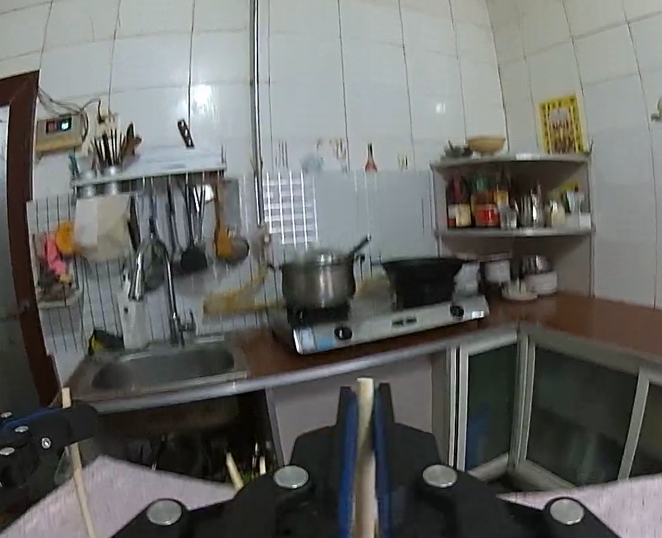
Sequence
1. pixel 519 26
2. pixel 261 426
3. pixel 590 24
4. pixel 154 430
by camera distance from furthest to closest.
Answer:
pixel 519 26
pixel 590 24
pixel 261 426
pixel 154 430

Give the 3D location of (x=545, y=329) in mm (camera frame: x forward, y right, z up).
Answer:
(1268, 734, -203)

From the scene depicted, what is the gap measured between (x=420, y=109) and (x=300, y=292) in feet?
3.720

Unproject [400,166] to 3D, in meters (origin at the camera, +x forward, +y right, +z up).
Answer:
(1.844, 0.314, 0.476)

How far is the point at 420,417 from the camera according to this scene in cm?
134.8

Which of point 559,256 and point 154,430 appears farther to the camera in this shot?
point 559,256

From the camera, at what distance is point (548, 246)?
6.164 ft

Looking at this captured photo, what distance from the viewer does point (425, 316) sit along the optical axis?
4.349ft

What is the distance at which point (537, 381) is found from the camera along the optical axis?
1.357 metres

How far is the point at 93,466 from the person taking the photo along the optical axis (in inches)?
24.06

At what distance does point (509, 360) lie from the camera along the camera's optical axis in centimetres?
139.6

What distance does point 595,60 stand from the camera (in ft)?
4.654

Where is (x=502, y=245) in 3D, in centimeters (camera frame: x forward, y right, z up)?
(194.8, 86.1, 12.6)

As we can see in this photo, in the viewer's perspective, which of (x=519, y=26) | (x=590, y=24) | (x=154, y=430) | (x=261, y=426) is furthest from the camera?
(x=519, y=26)

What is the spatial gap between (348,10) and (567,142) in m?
1.226

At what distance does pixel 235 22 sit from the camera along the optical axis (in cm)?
151.9

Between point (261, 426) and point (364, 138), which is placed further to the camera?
point (364, 138)

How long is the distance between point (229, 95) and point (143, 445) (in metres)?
1.443

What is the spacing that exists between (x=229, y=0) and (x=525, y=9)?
1.518 metres

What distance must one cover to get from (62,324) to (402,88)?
71.74 inches

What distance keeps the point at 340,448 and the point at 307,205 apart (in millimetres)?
1631

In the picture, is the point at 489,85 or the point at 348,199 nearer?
the point at 348,199

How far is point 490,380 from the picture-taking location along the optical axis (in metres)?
1.375
